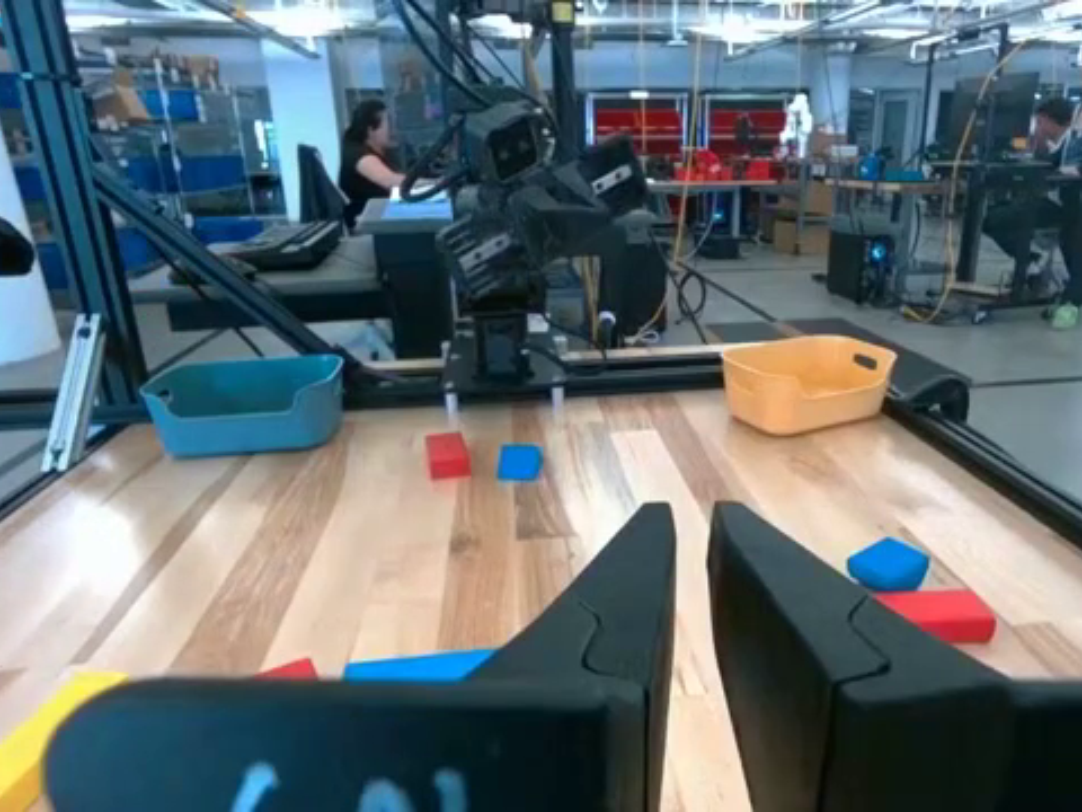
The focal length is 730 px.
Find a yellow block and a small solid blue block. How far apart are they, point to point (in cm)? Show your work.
Yellow block: at (1, 779), depth ~ 28.3 cm
Small solid blue block: at (889, 565), depth ~ 41.8 cm
Offset in the image plane ~ 40.0 cm
Depth offset = 41.8 - 28.3 = 13.5 cm
Distance = sqrt(offset in the image plane**2 + depth offset**2) = sqrt(40.0**2 + 13.5**2) = 42.2 cm
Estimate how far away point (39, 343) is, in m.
3.150
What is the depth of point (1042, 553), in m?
0.464
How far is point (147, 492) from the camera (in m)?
0.561
